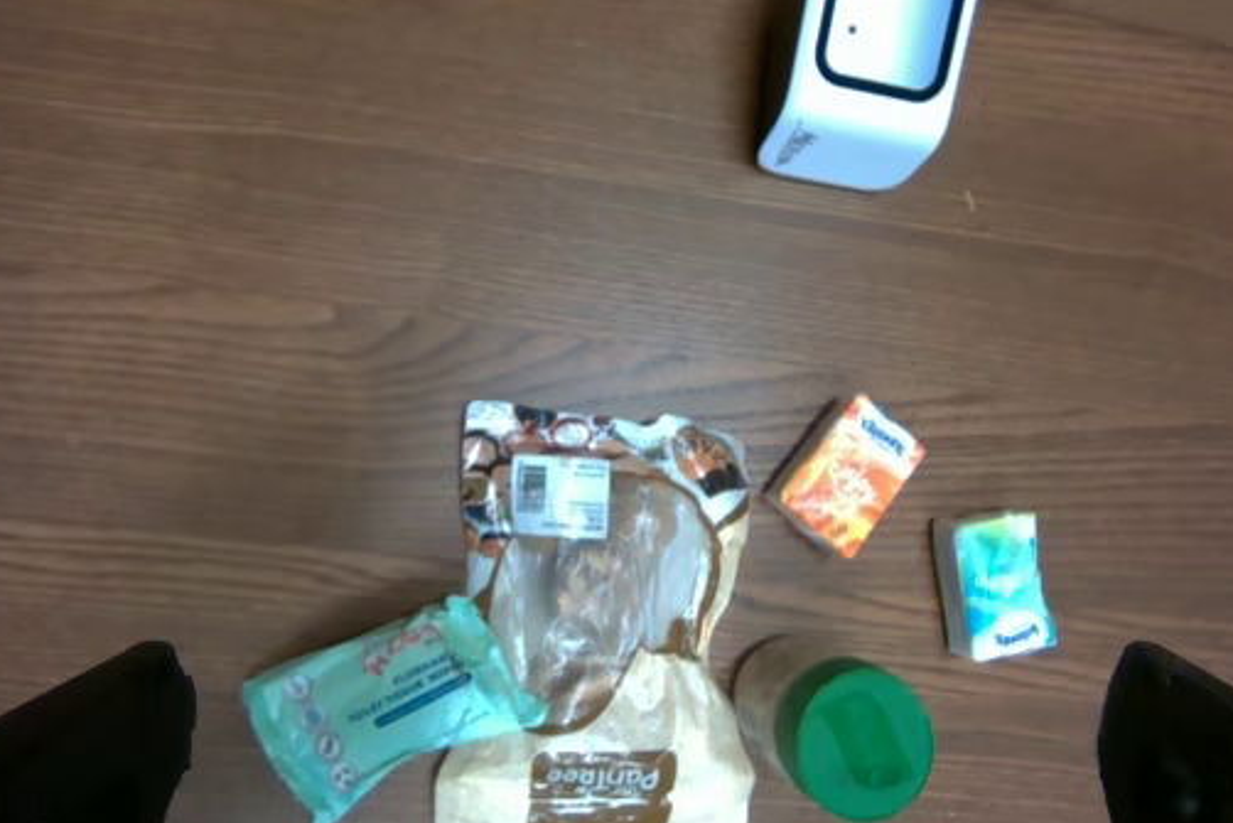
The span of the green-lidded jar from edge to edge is 6 cm.
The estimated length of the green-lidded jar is 10 cm.
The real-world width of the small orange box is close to 7 cm.
